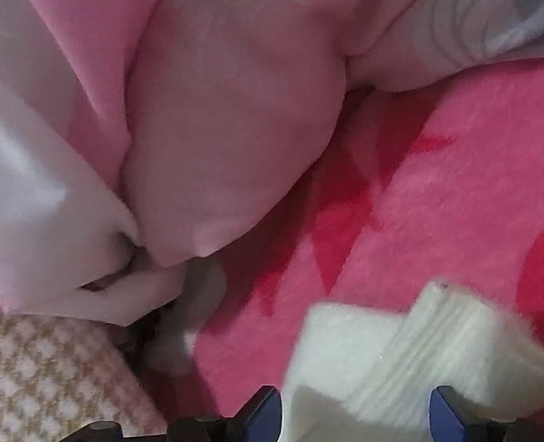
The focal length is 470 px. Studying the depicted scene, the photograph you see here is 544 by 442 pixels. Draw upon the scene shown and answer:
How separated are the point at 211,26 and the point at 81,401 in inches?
6.24

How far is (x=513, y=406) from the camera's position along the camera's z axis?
0.325ft

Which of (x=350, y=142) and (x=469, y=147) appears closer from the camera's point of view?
(x=469, y=147)

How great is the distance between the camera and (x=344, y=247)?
175 mm

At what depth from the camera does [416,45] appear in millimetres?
157

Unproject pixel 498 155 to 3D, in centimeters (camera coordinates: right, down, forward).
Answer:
(6.9, -2.2, 13.6)

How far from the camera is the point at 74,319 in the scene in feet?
0.690

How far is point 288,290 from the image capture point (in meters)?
0.192

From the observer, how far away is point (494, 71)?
0.141 metres

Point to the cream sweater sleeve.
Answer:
(430, 357)

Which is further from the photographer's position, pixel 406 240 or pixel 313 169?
pixel 313 169

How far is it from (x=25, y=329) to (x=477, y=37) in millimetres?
209

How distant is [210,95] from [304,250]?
0.233ft

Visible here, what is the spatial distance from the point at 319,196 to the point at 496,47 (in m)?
0.088

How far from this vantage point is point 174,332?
0.250 m

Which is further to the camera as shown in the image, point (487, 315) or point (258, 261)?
point (258, 261)

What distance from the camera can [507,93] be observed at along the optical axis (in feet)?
0.448

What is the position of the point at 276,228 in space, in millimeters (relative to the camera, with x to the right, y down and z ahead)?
(2, 3, 205)
